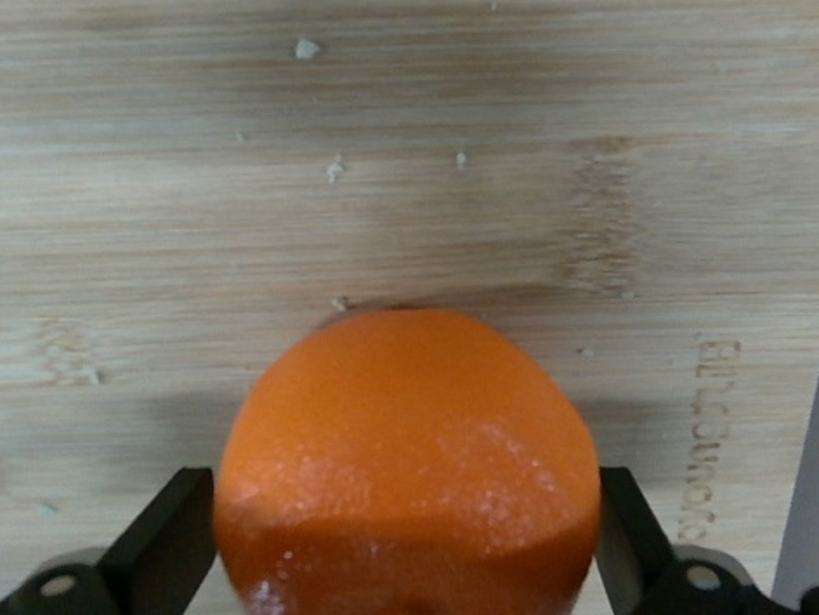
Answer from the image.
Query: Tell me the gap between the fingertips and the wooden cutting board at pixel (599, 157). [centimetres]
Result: 9.1 cm
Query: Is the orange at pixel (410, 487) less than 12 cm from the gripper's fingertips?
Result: yep
